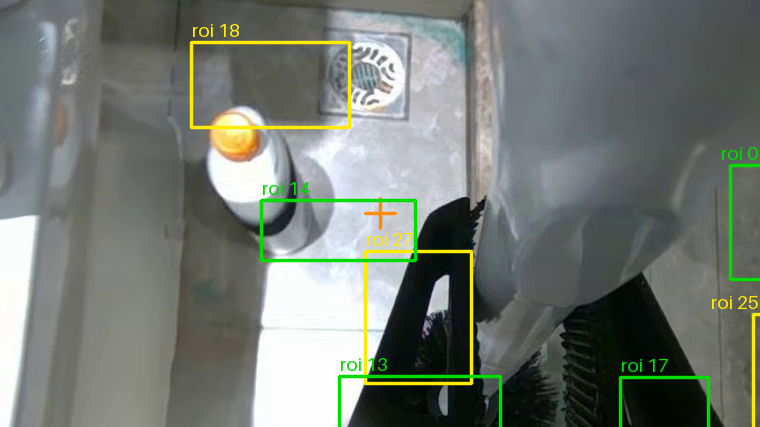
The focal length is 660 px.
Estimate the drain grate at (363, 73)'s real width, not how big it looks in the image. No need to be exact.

A grasp on the drain grate at (363, 73) requires a jaw opening of about 4 inches.

